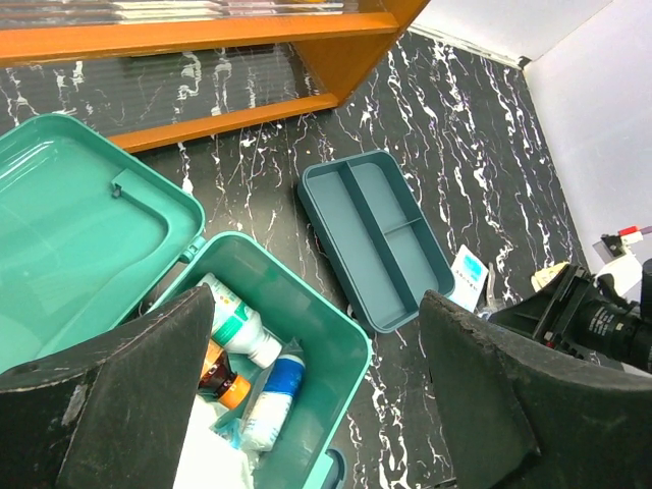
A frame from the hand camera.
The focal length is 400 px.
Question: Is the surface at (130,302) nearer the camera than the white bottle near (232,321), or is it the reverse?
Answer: That would be the surface at (130,302).

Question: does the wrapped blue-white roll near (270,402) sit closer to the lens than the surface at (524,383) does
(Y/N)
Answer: N

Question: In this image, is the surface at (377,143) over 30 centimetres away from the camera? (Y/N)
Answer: Y

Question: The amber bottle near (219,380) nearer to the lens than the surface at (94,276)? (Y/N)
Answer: N

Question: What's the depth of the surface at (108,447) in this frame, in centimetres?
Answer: 7.9 centimetres.

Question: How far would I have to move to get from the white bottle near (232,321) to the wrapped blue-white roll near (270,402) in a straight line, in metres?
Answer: approx 0.078 metres

